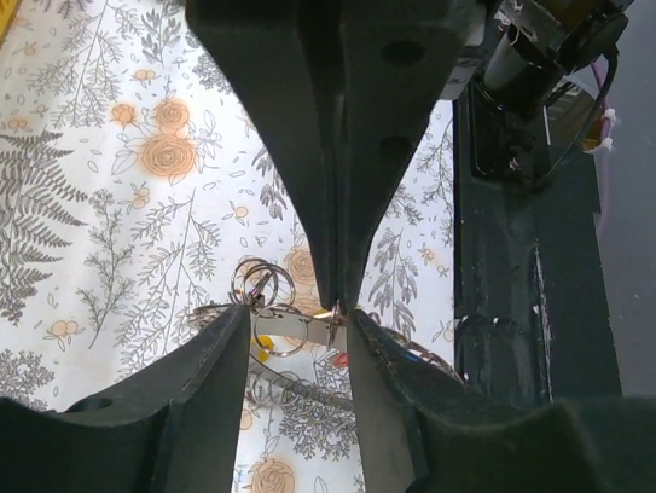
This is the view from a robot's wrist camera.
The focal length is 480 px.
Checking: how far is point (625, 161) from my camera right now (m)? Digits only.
0.452
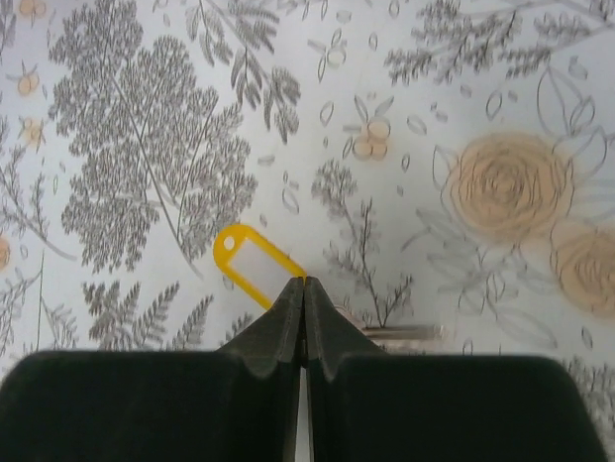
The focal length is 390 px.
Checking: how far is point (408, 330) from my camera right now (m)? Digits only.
0.141
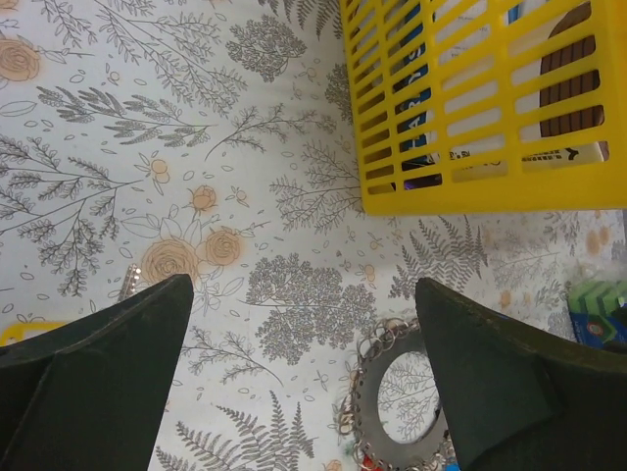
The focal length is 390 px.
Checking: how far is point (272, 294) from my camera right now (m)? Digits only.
0.310
